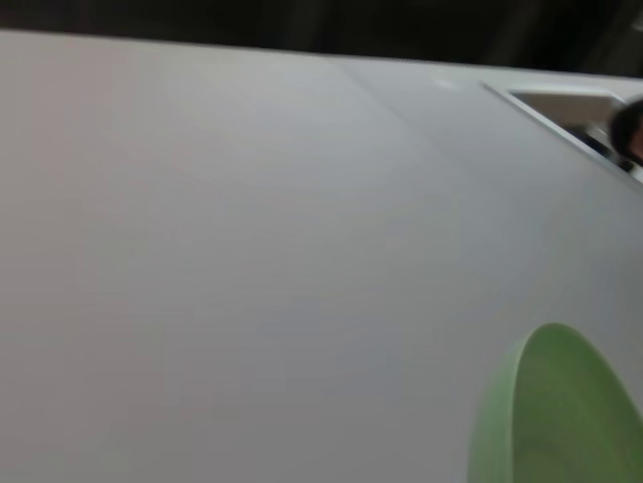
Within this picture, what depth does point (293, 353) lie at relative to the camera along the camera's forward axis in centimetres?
35.4

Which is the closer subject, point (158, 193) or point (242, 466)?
point (242, 466)

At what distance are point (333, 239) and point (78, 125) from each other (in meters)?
0.223

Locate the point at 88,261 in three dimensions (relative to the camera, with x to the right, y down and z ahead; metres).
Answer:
(-0.136, 0.010, 0.371)

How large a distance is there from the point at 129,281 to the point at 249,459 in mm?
136

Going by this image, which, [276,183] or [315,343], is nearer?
[315,343]

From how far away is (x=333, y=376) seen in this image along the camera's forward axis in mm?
347

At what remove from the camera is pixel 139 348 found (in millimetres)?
328

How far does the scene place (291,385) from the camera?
0.334 m

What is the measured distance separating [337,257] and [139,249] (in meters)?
0.136

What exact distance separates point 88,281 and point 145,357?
66 mm

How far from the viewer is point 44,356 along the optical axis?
0.309m

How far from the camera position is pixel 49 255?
1.201ft

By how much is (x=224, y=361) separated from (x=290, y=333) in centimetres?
4.7

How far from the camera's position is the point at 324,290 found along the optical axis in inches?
15.97

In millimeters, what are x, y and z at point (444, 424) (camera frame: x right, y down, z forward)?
(72, 100, 341)

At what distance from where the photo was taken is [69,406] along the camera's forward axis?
0.290 meters

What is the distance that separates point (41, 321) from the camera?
0.326 metres

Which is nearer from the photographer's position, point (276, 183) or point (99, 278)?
point (99, 278)

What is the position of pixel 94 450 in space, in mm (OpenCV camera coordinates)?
(-98, 92, 275)

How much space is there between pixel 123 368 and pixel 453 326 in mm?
214
